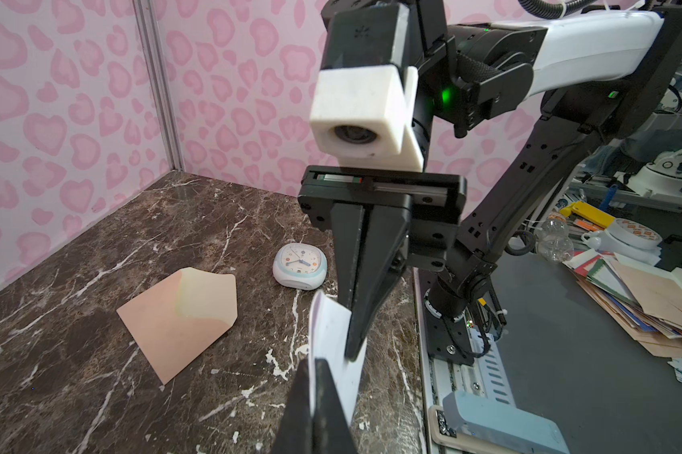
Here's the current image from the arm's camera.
Operator: Which side should I shove the envelope seen at (183, 312) from, right or left, so it slides out of the frame across the more distant side edge?
Robot: left
Operator: If a vertical crop line were drawn between the clock seen at (300, 267) and the envelope seen at (183, 312), which side, left or right, should you keep to retain the clock seen at (300, 267)?
Robot: right
